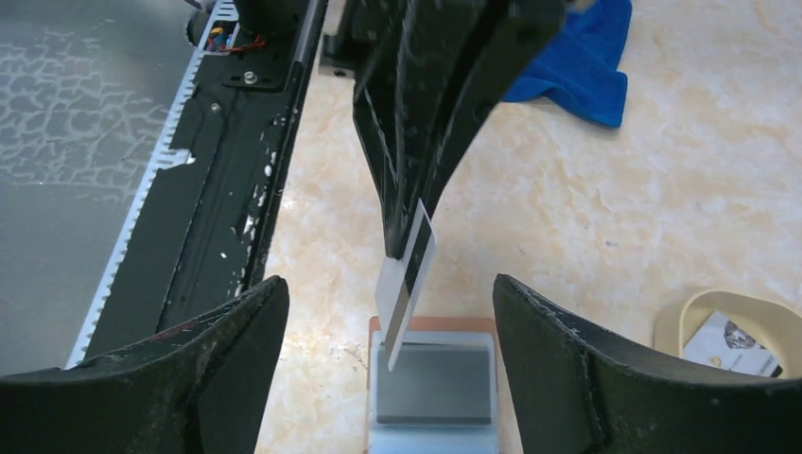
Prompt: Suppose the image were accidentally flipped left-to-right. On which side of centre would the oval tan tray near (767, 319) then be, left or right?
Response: left

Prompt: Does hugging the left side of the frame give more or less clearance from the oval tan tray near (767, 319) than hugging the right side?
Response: more

